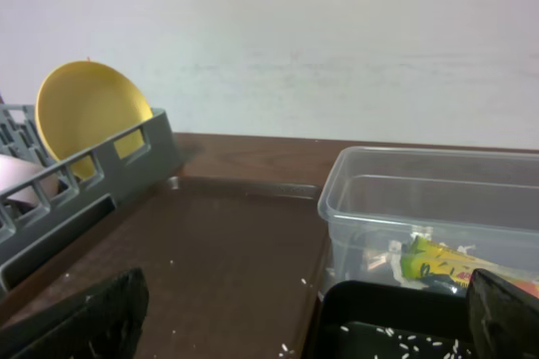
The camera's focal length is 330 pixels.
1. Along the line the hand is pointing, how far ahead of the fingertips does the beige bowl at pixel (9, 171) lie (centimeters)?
25.9 cm
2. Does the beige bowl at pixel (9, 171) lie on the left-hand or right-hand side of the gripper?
left
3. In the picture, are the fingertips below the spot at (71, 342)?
no
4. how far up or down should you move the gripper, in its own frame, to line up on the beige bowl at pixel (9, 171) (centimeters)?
7.2 cm down
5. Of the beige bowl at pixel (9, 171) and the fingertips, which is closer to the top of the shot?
the beige bowl at pixel (9, 171)
